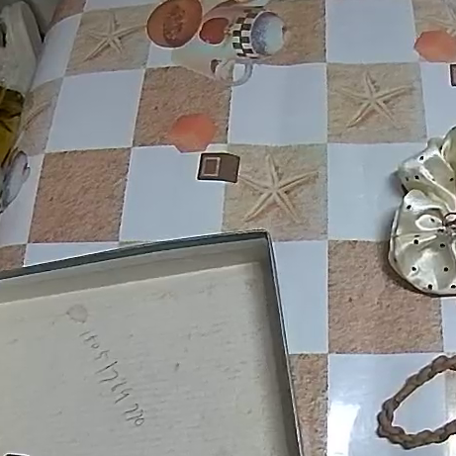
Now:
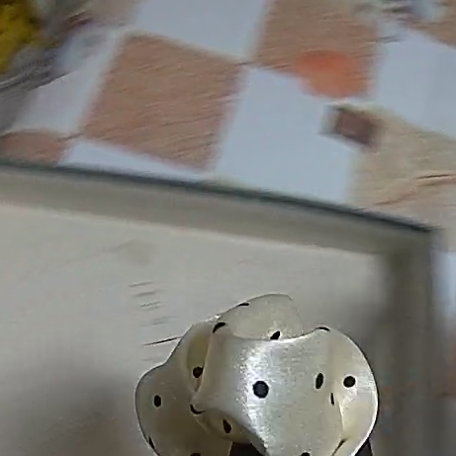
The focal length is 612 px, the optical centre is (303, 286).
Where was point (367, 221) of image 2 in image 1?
[223, 241]
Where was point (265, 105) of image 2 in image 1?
[150, 174]
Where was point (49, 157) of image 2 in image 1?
[15, 263]
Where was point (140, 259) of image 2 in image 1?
[84, 316]
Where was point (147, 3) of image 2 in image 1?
[54, 127]
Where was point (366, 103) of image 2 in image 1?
[224, 144]
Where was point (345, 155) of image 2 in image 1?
[219, 190]
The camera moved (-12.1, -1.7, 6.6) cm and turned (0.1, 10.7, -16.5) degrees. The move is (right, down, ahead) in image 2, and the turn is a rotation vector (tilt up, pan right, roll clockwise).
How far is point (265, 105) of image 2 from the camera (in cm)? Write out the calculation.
Same point in image 1: (150, 174)
Lens distortion: too large to triangulate
Depth ≈ 28.5 cm
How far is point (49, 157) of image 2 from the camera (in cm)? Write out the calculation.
Same point in image 1: (15, 263)
Lens distortion: too large to triangulate
Depth ≈ 25.2 cm
